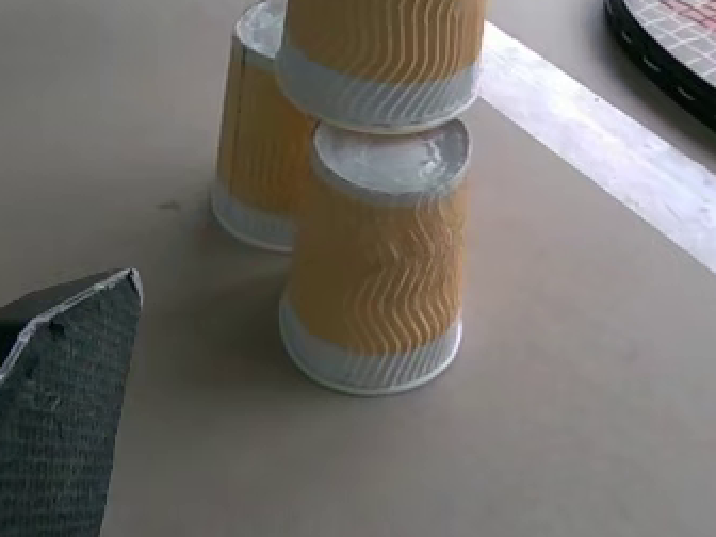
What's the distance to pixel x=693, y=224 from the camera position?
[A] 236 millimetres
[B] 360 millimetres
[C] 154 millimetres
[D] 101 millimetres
B
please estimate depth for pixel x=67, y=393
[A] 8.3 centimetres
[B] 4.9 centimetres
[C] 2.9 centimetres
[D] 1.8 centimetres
A
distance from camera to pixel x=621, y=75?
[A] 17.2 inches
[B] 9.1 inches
A
